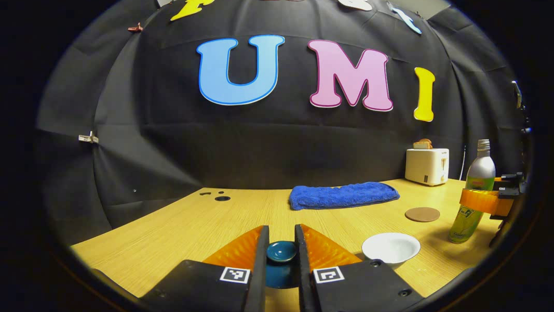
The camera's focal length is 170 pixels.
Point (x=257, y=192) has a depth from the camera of 66 centimetres.
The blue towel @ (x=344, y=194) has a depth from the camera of 50 centimetres.
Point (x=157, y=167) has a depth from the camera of 58 centimetres.
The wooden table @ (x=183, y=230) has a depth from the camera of 29 centimetres.
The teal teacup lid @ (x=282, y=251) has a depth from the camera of 11 centimetres.
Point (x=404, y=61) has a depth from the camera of 50 centimetres.
